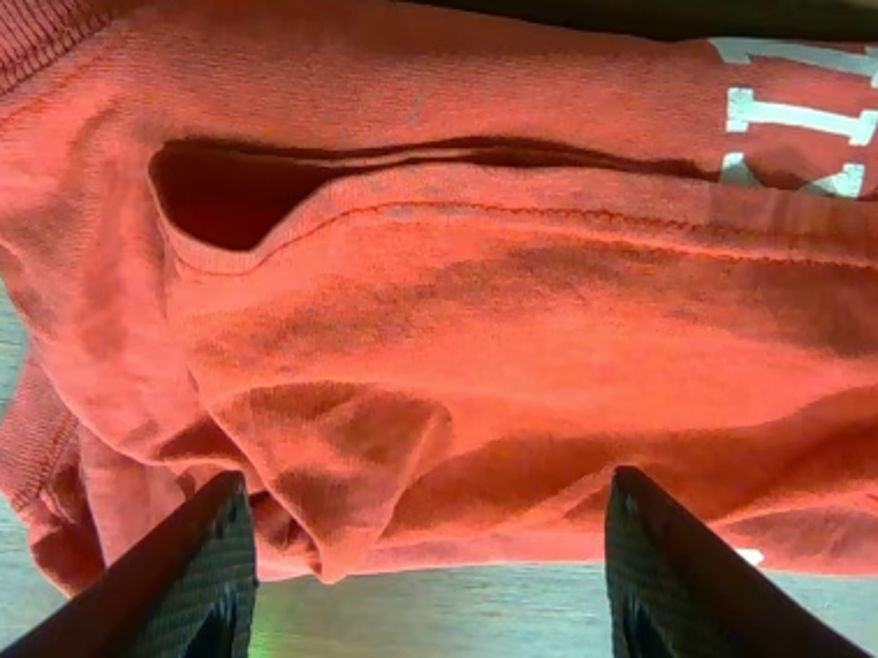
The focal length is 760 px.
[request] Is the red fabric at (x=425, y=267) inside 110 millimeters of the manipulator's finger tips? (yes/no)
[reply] Yes.
